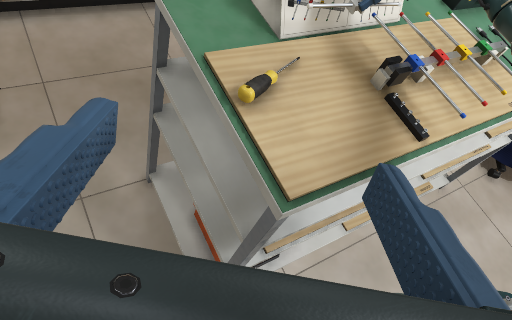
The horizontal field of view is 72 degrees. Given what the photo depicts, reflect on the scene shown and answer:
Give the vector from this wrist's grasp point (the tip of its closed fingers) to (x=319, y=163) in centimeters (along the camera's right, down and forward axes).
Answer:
(11.7, 0.9, 48.6)

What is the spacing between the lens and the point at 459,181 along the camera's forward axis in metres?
2.00

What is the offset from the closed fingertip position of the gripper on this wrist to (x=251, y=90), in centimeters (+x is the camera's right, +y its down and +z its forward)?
(-0.5, -12.3, 49.0)

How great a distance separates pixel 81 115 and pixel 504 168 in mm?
2406

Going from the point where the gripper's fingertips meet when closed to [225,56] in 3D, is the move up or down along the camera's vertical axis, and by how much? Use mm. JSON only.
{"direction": "up", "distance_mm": 206}

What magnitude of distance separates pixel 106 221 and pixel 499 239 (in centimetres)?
190.9

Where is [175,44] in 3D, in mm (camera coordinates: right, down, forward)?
(-441, -633, 1949)

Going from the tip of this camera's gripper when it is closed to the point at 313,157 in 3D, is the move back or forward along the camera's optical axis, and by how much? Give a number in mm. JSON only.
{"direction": "forward", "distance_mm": 489}

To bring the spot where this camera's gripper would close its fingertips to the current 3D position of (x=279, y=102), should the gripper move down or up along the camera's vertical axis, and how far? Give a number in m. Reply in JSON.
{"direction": "up", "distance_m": 0.109}

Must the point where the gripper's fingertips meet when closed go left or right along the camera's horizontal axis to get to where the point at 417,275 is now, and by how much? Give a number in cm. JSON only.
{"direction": "right", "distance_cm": 5.4}

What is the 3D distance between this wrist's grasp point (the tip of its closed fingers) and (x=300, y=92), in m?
0.59

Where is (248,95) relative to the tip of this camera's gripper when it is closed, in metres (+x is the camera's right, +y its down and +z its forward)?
(-0.011, -0.113, 0.489)

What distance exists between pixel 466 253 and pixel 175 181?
1.37m

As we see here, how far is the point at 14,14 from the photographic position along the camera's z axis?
1.75 m

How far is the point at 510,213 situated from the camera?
6.492 feet

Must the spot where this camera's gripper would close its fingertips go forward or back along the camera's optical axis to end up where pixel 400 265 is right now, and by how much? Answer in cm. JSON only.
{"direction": "back", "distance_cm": 2.9}

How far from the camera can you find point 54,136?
0.352ft

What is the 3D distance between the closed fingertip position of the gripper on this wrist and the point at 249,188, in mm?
682

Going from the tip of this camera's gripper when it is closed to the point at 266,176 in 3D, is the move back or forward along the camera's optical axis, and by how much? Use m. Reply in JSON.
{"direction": "forward", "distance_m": 0.453}

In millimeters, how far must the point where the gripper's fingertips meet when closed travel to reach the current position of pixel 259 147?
469
